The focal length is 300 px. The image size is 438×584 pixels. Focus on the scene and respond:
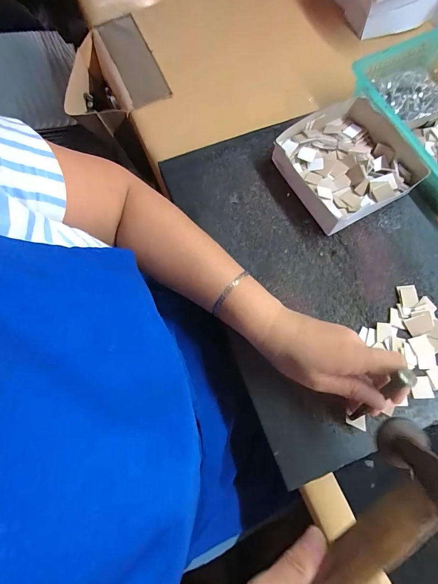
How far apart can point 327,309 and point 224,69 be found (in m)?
0.46

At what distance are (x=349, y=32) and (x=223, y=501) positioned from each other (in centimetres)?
71.0

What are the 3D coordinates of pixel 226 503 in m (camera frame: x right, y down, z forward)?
(0.012, 0.270, 0.398)

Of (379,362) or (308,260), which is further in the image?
(308,260)

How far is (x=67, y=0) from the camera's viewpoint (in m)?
0.94

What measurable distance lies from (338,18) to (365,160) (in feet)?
1.00

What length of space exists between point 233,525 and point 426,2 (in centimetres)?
81.8

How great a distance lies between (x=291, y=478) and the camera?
30.6 centimetres

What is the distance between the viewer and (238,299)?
0.29 m

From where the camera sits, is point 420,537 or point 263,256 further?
point 263,256

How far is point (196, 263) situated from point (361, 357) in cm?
16.8

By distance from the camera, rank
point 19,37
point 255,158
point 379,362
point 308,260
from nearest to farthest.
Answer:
1. point 379,362
2. point 308,260
3. point 255,158
4. point 19,37

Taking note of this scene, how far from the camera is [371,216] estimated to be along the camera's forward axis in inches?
14.61

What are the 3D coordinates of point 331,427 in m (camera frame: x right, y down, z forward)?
(0.118, 0.139, 0.317)

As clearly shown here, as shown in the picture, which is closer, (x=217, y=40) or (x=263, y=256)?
(x=263, y=256)

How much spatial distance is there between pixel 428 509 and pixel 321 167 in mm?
341

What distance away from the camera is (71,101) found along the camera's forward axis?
1.615 feet

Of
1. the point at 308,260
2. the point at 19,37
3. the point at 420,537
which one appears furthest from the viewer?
the point at 19,37

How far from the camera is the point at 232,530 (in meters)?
0.42

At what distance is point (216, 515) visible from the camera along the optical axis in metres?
0.38

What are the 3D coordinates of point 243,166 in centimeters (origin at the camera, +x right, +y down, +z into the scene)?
(3.5, -16.7, 39.5)

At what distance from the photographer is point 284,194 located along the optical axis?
0.38 m

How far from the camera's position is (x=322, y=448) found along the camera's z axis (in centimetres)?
31.2
